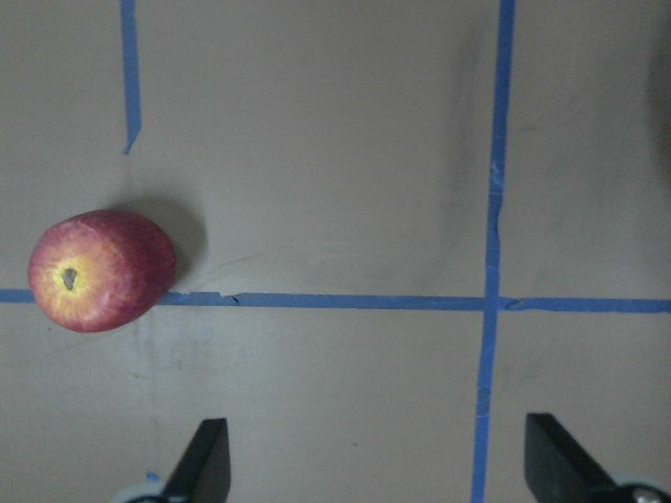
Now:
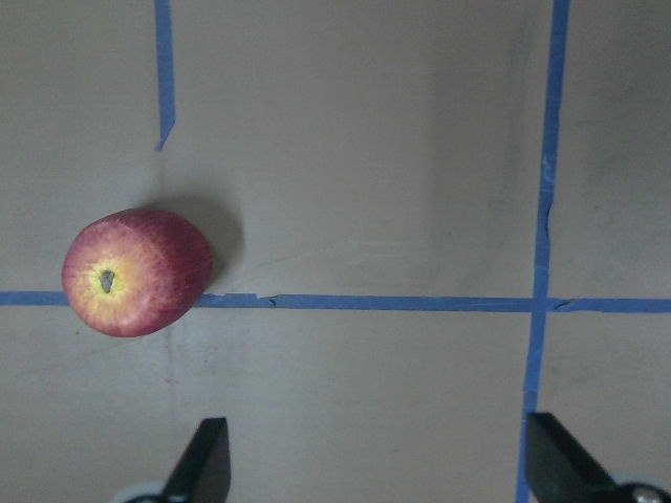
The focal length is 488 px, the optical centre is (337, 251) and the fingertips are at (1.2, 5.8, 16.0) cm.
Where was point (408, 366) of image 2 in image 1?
[366, 362]
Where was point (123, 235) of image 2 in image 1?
[84, 235]
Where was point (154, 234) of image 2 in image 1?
[114, 234]
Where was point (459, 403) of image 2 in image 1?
[416, 399]
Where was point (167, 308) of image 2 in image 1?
[126, 305]
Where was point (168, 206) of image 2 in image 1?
[134, 208]
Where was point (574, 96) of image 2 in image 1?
[520, 104]
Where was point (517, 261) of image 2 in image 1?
[469, 261]
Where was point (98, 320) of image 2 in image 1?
[60, 315]
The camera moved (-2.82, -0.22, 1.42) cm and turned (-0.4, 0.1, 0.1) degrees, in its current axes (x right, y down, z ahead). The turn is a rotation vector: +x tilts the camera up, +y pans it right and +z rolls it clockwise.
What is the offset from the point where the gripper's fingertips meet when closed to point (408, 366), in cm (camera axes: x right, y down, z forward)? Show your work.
Same point in image 1: (366, 362)
Lens distortion: small
Corrected for the turn = (366, 362) rotated by (0.4, -0.1, -0.1) degrees = (365, 358)
Disparity in x = 365 - 408 = -43 px
Pixels from centre = 365 - 337 = 28 px
Depth = (focal length * move right - pixels from centre * move ahead) / disparity = (488 * (-2.82) - 28 * 1.42) / (-43) = (-1376.16 - 39.76) / (-43) = -1415.92 / (-43) = 32.9 cm
Right of the camera = (x - centre x) * depth / focal length = (408 - 337) * 32.9 / 488 = 4.8 cm
Down from the camera = (y - centre y) * depth / focal length = (366 - 251) * 32.9 / 488 = 7.8 cm
Offset = (right, down, depth) - fingertips = (4.8, 7.8, 32.9) - (1.2, 5.8, 16.0) = (3.6, 2.0, 16.9) cm
Between the fingers? no
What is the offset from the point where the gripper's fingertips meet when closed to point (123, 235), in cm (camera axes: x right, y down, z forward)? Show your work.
Same point in image 1: (84, 235)
Lens distortion: small
Corrected for the turn = (84, 235) rotated by (0.4, -0.1, -0.1) degrees = (83, 232)
Disparity in x = 83 - 123 = -40 px
Pixels from centre = 83 - 337 = -254 px
Depth = (focal length * move right - pixels from centre * move ahead) / disparity = (488 * (-2.82) - (-254) * 1.42) / (-40) = (-1376.16 - (-360.68)) / (-40) = -1015.48 / (-40) = 25.4 cm
Right of the camera = (x - centre x) * depth / focal length = (123 - 337) * 25.4 / 488 = -11.1 cm
Down from the camera = (y - centre y) * depth / focal length = (235 - 251) * 25.4 / 488 = -0.8 cm
Offset = (right, down, depth) - fingertips = (-11.1, -0.8, 25.4) - (1.2, 5.8, 16.0) = (-12.3, -6.6, 9.4) cm
Between the fingers? no
